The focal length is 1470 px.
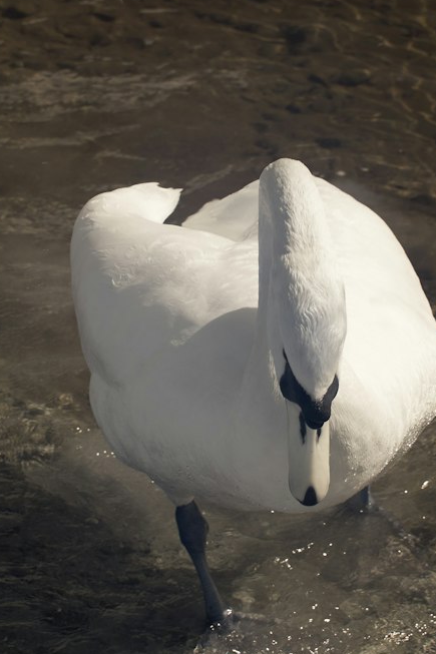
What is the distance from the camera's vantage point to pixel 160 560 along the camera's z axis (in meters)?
4.32

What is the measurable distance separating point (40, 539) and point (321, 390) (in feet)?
4.90

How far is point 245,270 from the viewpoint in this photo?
3.90 meters

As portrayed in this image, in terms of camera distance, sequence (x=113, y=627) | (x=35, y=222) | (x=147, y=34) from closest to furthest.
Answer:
(x=113, y=627) < (x=35, y=222) < (x=147, y=34)

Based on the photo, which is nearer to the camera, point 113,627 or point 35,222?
point 113,627

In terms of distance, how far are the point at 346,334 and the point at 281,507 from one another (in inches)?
17.7

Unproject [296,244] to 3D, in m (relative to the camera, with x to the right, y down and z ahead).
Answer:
(0.17, -0.18, 3.25)

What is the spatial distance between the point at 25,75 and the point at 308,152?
1.37 metres

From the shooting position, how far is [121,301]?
393 cm

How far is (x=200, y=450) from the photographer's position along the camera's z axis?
3538 millimetres

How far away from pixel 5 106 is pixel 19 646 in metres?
2.93

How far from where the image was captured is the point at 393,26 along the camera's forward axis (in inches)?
266

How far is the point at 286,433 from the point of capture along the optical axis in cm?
335

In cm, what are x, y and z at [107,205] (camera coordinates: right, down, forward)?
(-33, -36, 436)

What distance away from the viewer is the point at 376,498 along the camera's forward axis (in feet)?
14.7

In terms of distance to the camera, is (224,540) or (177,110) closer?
(224,540)

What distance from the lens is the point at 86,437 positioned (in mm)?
4721

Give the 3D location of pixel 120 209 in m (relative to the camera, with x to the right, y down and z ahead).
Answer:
(-0.29, -0.35, 4.35)

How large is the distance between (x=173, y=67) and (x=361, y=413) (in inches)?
133

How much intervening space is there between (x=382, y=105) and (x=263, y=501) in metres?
3.09

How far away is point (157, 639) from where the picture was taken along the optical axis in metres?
4.02

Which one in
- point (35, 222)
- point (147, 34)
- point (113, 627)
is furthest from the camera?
point (147, 34)

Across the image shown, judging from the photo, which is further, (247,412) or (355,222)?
(355,222)
